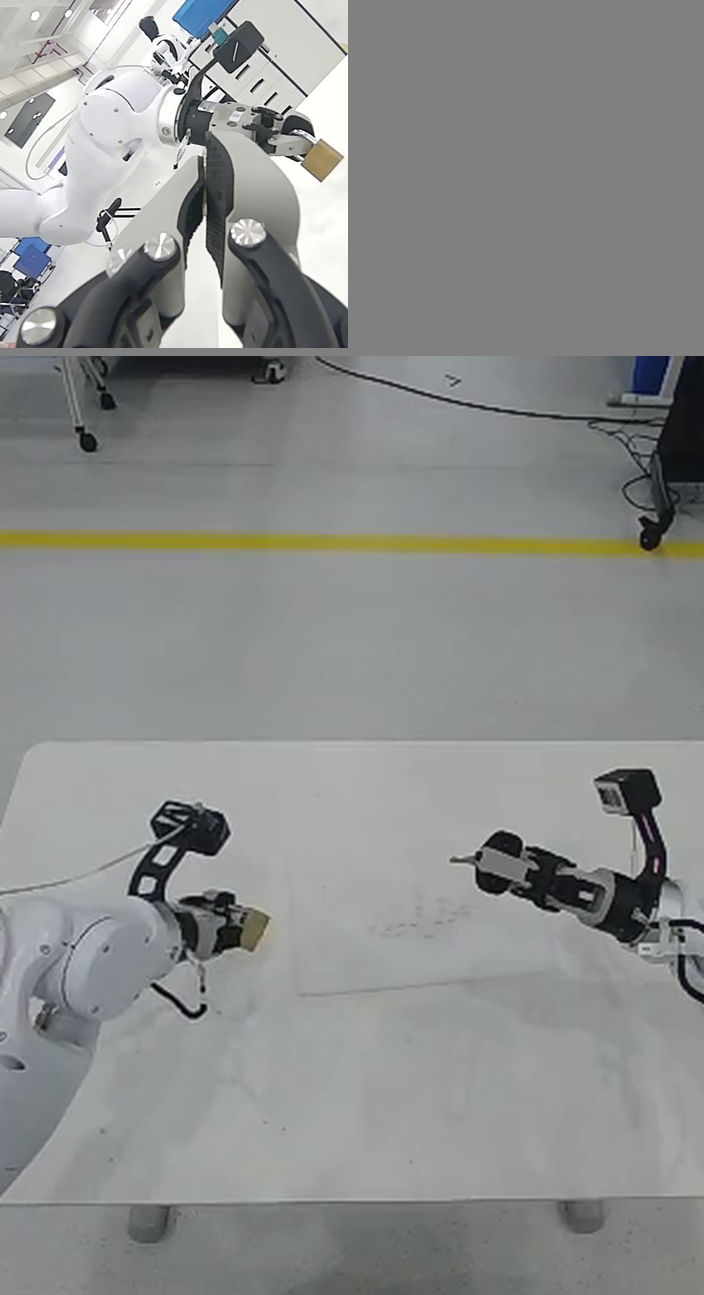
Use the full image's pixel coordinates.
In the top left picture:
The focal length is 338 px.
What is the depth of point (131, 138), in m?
0.428
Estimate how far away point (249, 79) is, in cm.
210.1
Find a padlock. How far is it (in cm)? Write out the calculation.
Location: (323, 160)
Edges: (309, 173), (332, 147)
Size in pixels = sqrt((332 - 309)**2 + (173 - 147)**2) = 35 px
Physical size ~ 3.8 cm
Distance = focal length * physical size / size in pixels = 338 * 3.8 / 35 = 36.7 cm
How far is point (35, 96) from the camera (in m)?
6.002
